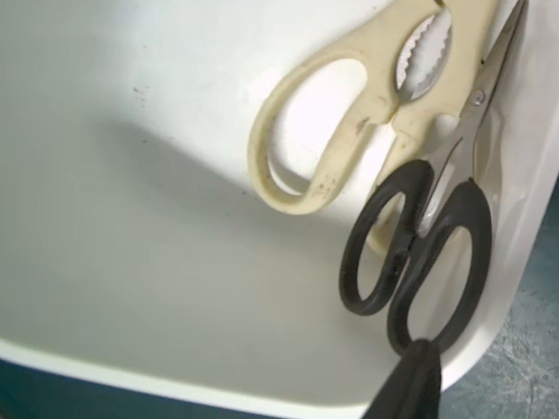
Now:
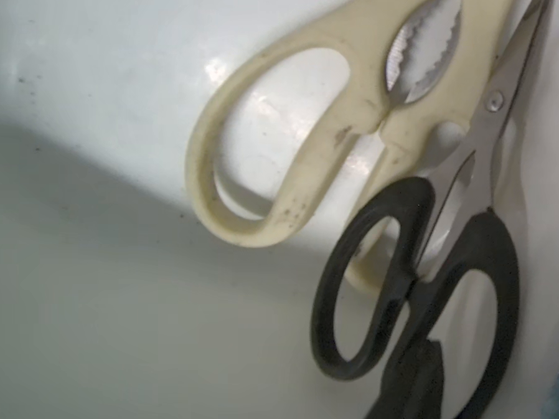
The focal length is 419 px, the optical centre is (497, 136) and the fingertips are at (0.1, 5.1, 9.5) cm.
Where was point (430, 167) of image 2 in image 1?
[430, 151]
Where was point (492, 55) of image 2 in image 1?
[477, 60]
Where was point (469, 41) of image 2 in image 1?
[458, 50]
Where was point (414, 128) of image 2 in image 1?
[417, 119]
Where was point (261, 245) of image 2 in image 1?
[302, 213]
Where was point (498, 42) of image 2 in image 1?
[481, 50]
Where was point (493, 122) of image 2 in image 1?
[476, 113]
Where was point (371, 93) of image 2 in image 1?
[383, 92]
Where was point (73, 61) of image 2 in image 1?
[167, 81]
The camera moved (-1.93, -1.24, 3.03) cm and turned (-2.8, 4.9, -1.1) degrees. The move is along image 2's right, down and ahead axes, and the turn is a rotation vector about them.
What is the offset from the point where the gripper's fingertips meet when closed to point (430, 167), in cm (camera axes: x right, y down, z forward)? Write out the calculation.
In image 1: (430, 151)
Lens distortion: small
With the camera's turn undone = (430, 151) rotated by (2.8, -4.9, 1.1) degrees = (393, 129)
Disparity in y = 129 − 167 = -38 px
Pixels from centre = 129 − 136 = -7 px
Depth = (focal length × move down − pixels from centre × move ahead) ÷ disparity = (419 × (-1.24) − (-7) × 3.03) ÷ (-38) = (-519.56 − (-21.21)) ÷ (-38) = -498.35 ÷ (-38) = 13.1 cm
Right of the camera = (x − centre x) × depth ÷ focal length = (430 − 497) × 13.1 ÷ 419 = -2.1 cm
Down from the camera = (y − centre y) × depth ÷ focal length = (167 − 136) × 13.1 ÷ 419 = 1.0 cm
From the fingertips = (right, down, depth) − fingertips = (-2.1, 1.0, 13.1) − (0.1, 5.1, 9.5) = (-2.2, -4.1, 3.6) cm
Between the fingers? no
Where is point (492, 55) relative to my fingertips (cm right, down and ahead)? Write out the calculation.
In image 1: (477, 60)
Lens distortion: small
With the camera's turn undone = (477, 60) rotated by (2.8, -4.9, 1.1) degrees = (442, 37)
Disparity in x = 442 − 492 = -50 px
Pixels from centre = 442 − 497 = -55 px
Depth = (focal length × move right − pixels from centre × move ahead) ÷ disparity = (419 × (-1.93) − (-55) × 3.03) ÷ (-50) = (-808.67 − (-166.65)) ÷ (-50) = -642.02 ÷ (-50) = 12.8 cm
Right of the camera ≈ -0.1 cm
Down from the camera ≈ -2.3 cm
From the fingertips = (right, down, depth) − fingertips = (-0.1, -2.3, 12.8) − (0.1, 5.1, 9.5) = (-0.2, -7.4, 3.3) cm
Between the fingers? no
